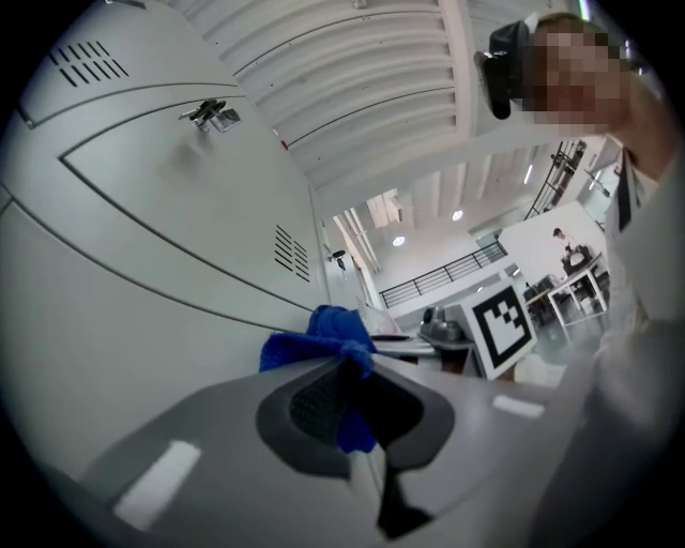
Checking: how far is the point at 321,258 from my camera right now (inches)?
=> 11.6
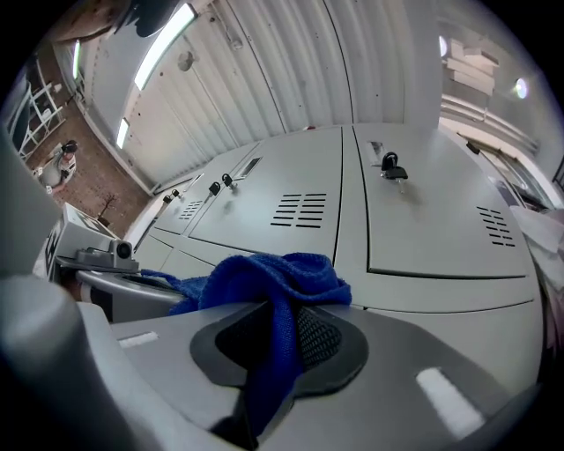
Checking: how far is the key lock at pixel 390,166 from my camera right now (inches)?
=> 5.3
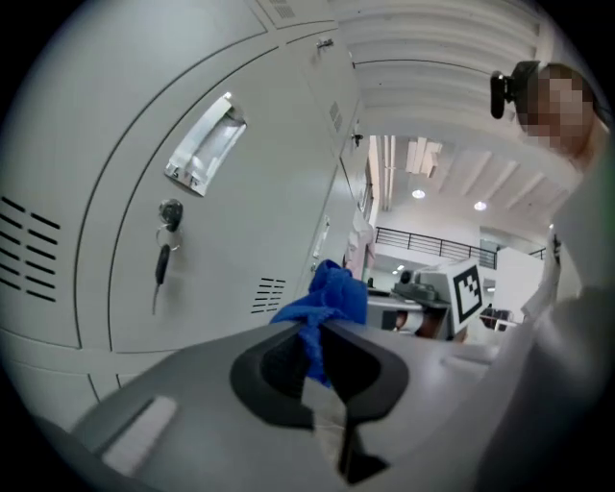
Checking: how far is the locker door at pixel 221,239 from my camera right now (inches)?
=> 5.7
